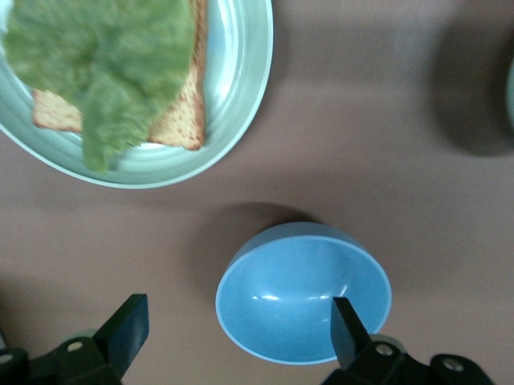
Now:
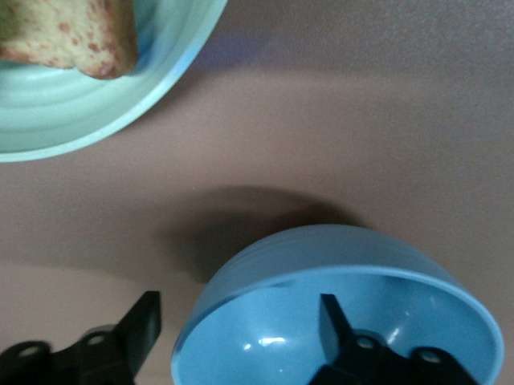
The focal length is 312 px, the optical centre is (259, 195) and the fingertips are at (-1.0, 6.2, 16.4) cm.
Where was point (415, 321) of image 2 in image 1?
[353, 282]
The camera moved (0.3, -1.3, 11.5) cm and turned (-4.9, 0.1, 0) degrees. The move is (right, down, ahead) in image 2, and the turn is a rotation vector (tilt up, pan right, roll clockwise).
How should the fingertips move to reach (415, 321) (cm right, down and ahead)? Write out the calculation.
Match in image 1: (353, 282)
Lens distortion: small
With the camera's turn undone = (353, 282) rotated by (4.9, -0.1, 0) degrees = (351, 254)
Shift in y = 254 - 321 = -67 px
Pixels from centre = 254 - 195 = 59 px
Depth = (focal length * move down - pixels from centre * move ahead) / shift = (312 * (-1.3) - 59 * 11.5) / (-67) = (-405.6 - 678.5) / (-67) = -1084.1 / (-67) = 16.2 cm
Right of the camera = (x - centre x) * depth / focal length = (415 - 259) * 16.2 / 312 = 8.1 cm
Down from the camera = (y - centre y) * depth / focal length = (321 - 195) * 16.2 / 312 = 6.5 cm
From the fingertips = (right, down, depth) - fingertips = (8.1, 6.5, 16.2) - (-1.0, 6.2, 16.4) = (9.1, 0.3, -0.2) cm
Would the fingertips close on that exact spot? no
